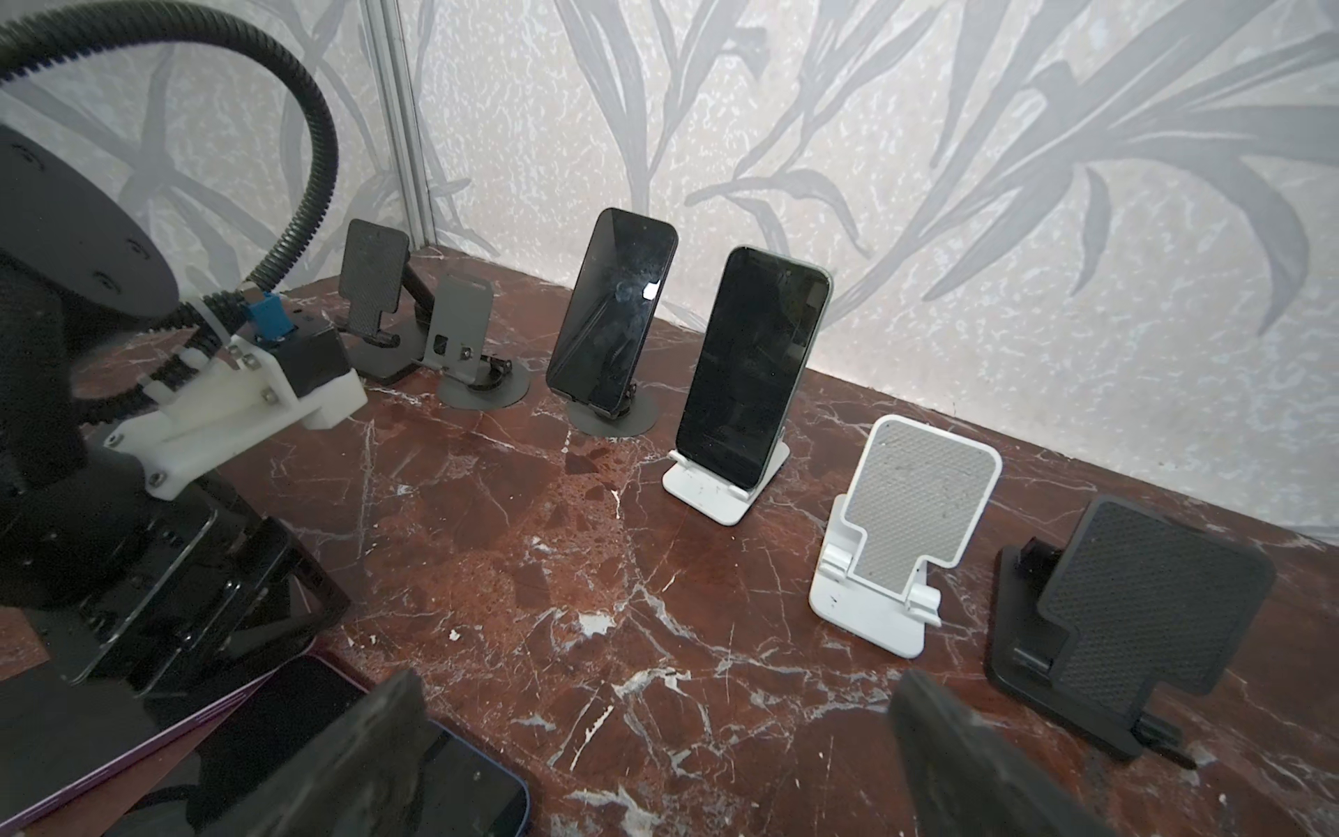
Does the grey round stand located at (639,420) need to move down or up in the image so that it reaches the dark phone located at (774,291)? up
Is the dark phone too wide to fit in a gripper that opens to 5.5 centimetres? yes
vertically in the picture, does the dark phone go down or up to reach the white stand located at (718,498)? down
